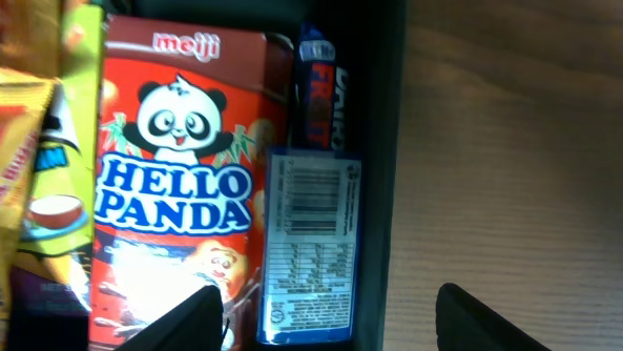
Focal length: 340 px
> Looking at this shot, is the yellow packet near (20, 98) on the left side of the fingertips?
Yes.
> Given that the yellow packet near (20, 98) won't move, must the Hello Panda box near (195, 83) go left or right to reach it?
Left.
